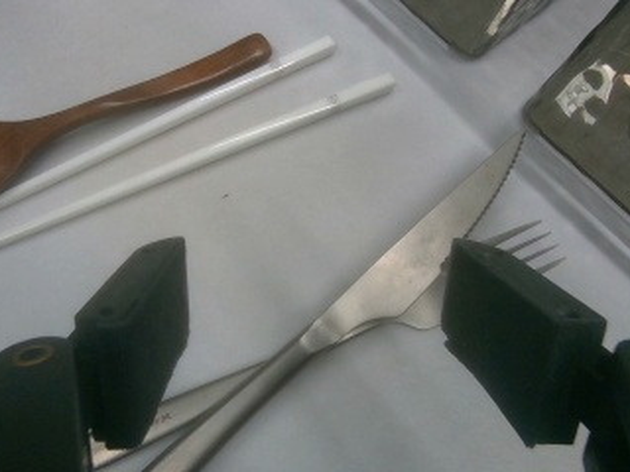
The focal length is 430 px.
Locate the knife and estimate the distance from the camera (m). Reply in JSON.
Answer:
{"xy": [410, 266], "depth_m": 0.166}

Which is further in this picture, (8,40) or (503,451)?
(8,40)

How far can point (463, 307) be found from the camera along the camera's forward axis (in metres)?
0.094

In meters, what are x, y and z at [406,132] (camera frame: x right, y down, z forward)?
(0.042, -0.048, 0.203)

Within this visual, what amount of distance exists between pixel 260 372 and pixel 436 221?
0.088 meters

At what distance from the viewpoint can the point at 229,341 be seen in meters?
0.166

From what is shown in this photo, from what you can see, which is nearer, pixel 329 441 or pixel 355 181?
pixel 329 441

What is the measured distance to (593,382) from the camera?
2.73 inches

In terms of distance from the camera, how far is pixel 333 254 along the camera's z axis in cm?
18.1

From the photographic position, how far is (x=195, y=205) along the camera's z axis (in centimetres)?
18.1

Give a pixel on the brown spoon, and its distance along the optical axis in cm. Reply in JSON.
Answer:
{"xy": [8, 126], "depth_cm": 16.9}

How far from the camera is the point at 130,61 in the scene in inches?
7.82

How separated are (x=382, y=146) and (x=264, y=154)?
0.054 metres

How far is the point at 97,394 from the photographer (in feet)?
0.215

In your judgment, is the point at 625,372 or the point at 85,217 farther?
the point at 85,217

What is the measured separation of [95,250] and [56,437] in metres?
0.138

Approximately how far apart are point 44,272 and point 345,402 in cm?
13.1

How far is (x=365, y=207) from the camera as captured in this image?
0.620ft

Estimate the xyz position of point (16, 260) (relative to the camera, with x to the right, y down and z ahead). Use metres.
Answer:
(-0.123, 0.010, 0.165)
